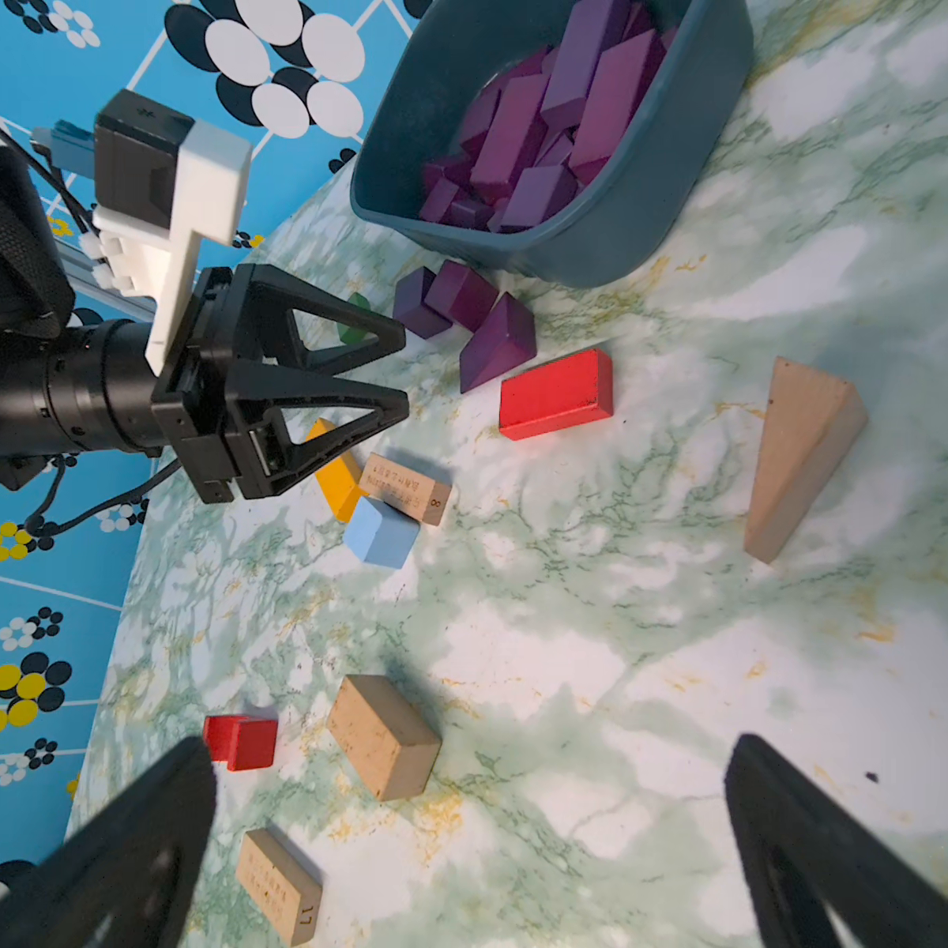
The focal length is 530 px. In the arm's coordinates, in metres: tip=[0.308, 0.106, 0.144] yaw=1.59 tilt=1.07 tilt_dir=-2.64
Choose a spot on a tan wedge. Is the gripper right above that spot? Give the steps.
Tan wedge: at (805, 451)
Going straight down, the gripper lands at: (710, 747)
Gap right in the picture ≈ 0.054 m
Gap up in the picture ≈ 0.081 m
Picture right, in the arm's axes = (cos(yaw), sin(yaw)) = (cos(1.59), sin(1.59)) = (-0.019, 1.000)
Picture up, in the arm's axes = (-sin(yaw), cos(yaw)) = (-1.000, -0.019)
Move = gap right · picture right + gap up · picture up = 0.054 · (-0.019, 1.000) + 0.081 · (-1.000, -0.019) = (-0.082, 0.052) m
Target = tip + move = (0.308, 0.106) + (-0.082, 0.052) = (0.226, 0.158) m
Length of the move = √((-0.082)² + 0.052²) = 0.097 m
Lined up (within 0.02 m)? 0.097 ≥ 0.02, so no
